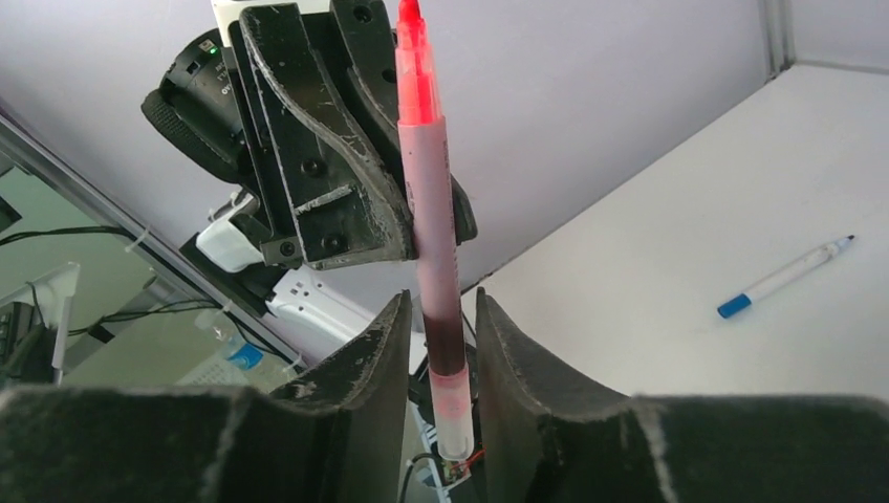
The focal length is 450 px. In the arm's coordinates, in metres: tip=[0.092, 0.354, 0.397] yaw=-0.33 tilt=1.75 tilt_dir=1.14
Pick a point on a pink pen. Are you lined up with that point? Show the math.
Pink pen: pixel (420, 121)
Spot straight below the gripper: (443, 302)
Offset right in the picture ≈ 0.028 m (measured in the arm's xy plane; from this camera angle, the point appears left of the landing spot)
Offset up in the picture ≈ -0.004 m
Picture right, in the arm's axes = (cos(yaw), sin(yaw)) = (cos(-0.33), sin(-0.33)) = (0.946, -0.324)
Picture up, in the arm's axes = (-sin(yaw), cos(yaw)) = (0.324, 0.946)
Move = offset right × picture right + offset up × picture up = 0.028 × (0.946, -0.324) + (-0.004) × (0.324, 0.946) = (0.025, -0.013) m
New position = tip + move = (0.092, 0.354) + (0.025, -0.013) = (0.117, 0.341) m
Distance to move = √(0.025² + (-0.013)²) = 0.028 m
Lined up (within 0.02 m)? 0.028 ≥ 0.02, so no
